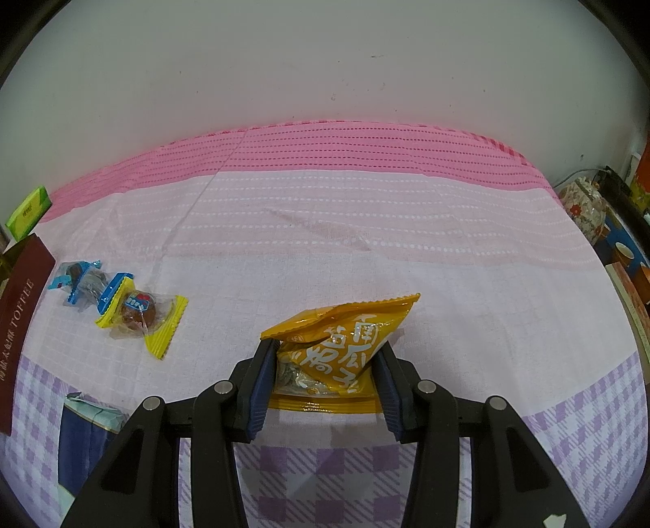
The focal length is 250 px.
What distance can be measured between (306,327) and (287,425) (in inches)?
1.92

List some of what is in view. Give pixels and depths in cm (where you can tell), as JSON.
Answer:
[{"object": "blue-wrapped candy", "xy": [81, 280]}, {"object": "orange snack bag", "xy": [337, 345], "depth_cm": 9.6}, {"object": "yellow-wrapped candy", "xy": [140, 315], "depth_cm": 12.1}, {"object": "dark blue packet", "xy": [85, 435]}, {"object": "maroon toffee box", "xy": [20, 325]}]

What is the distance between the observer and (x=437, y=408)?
0.062 metres

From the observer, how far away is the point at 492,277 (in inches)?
6.11

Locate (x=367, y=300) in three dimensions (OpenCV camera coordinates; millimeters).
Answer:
(26, 14, 144)

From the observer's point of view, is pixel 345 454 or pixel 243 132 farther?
pixel 243 132

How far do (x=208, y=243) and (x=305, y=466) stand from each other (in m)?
0.163

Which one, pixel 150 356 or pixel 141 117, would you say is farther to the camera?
pixel 141 117

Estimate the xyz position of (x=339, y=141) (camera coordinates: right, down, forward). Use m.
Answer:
(0.022, -0.175, 0.292)

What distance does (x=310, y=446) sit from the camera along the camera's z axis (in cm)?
9.3

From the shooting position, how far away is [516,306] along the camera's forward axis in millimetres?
138

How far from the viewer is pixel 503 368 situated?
11.0cm

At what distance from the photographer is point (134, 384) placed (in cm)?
10.4

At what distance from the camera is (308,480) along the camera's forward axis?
0.082 metres

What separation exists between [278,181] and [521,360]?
252 mm

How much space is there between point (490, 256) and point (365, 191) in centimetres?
12.6

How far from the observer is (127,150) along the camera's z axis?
1.062ft
